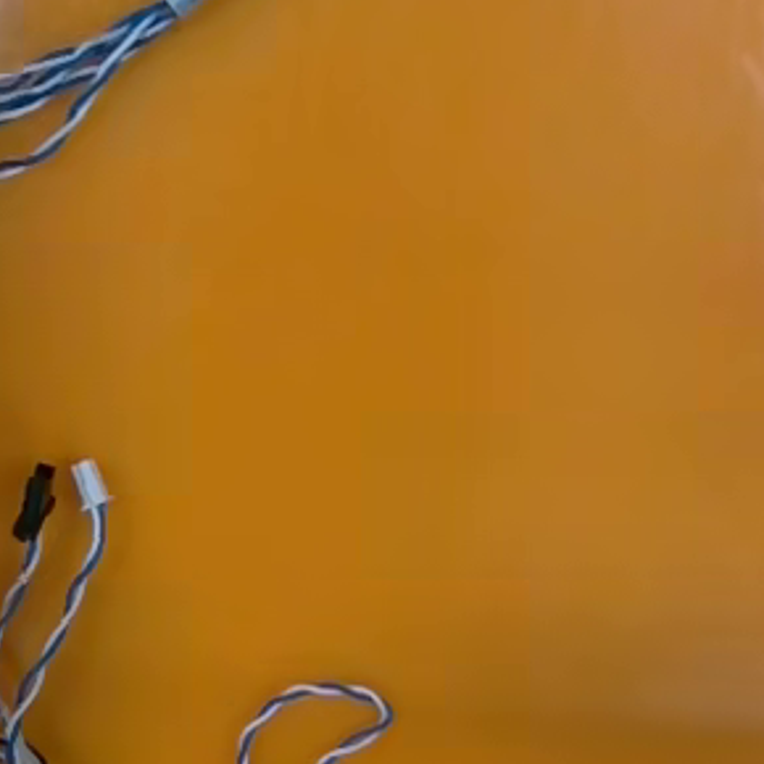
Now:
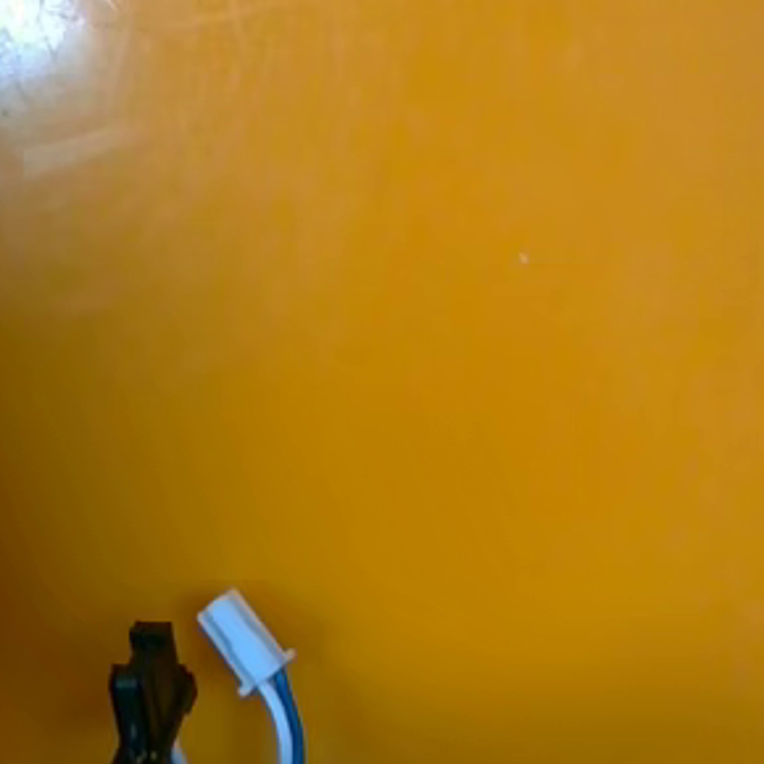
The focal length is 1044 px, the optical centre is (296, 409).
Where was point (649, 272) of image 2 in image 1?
[324, 368]
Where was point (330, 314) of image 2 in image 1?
[183, 343]
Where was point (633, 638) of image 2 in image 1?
[273, 531]
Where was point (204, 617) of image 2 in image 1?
[74, 467]
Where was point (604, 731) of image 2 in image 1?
[248, 573]
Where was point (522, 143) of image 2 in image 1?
[288, 297]
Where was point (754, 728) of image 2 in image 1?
[315, 587]
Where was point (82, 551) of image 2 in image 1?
[20, 420]
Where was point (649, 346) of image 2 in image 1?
[315, 399]
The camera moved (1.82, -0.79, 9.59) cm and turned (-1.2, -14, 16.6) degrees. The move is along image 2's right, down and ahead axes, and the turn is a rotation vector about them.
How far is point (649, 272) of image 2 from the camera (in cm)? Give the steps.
Same point in image 1: (324, 368)
Lens distortion: small
With the camera's turn undone = (324, 368) rotated by (1.2, 14, -16.6) degrees = (566, 300)
Disparity in x = 566 − 649 = -83 px
Pixels from centre = 566 − 296 = 270 px
Depth = (focal length × move right − pixels from centre × move ahead) / disparity = (1044 × 1.82 − 270 × 9.59) / (-83) = (1900.08 − 2589.3) / (-83) = -689.22 / (-83) = 8.3 cm
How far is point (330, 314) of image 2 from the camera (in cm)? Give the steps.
Same point in image 1: (183, 343)
Lens distortion: small
With the camera's turn undone = (183, 343) rotated by (1.2, 14, -16.6) degrees = (418, 319)
Disparity in x = 418 − 330 = 88 px
Pixels from centre = 418 − 296 = 122 px
Depth = (focal length × move right − pixels from centre × move ahead) / disparity = (1044 × 1.82 − 122 × 9.59) / 88 = (1900.08 − 1169.98) / 88 = 730.1 / 88 = 8.3 cm
